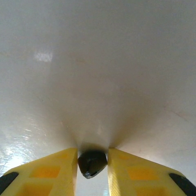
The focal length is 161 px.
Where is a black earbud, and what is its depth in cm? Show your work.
Pixel: (92, 164)
Edges: (88, 149), (97, 174)
Size in pixels = sqrt((97 - 88)^2 + (174 - 149)^2) = 27 px
Real size: about 1.5 cm
Distance = focal length * real size / size in pixels = 161 * 1.5 / 27 = 8.9 cm
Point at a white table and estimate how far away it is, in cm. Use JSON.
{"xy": [91, 61], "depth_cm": 5.1}
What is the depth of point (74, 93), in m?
0.062
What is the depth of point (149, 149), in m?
0.084
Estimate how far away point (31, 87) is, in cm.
6.3
